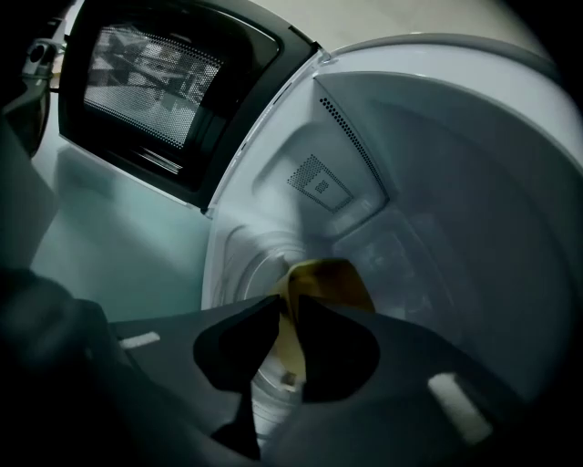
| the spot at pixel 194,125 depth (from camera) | 4.9 inches. |
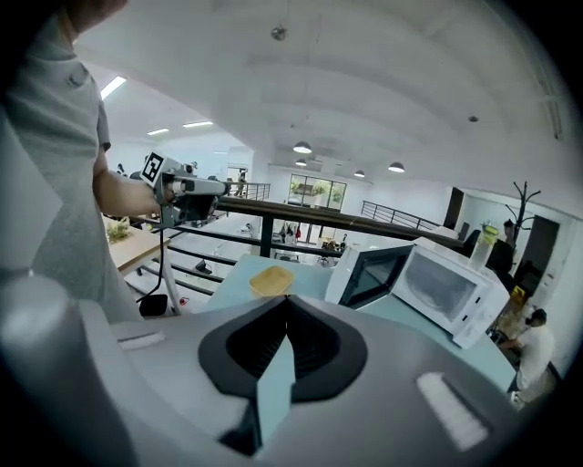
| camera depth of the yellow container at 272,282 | 21.1 inches. |
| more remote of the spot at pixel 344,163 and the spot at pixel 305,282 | The spot at pixel 344,163. |
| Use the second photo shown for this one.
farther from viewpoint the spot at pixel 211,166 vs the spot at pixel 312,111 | The spot at pixel 211,166. |
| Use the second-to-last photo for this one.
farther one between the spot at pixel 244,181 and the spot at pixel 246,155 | The spot at pixel 244,181. |
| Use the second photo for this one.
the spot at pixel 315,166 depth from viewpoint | 272.5 inches. |
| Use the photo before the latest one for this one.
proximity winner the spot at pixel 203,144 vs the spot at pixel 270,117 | The spot at pixel 270,117. |
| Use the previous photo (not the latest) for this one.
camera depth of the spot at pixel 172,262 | 5.6 inches. |
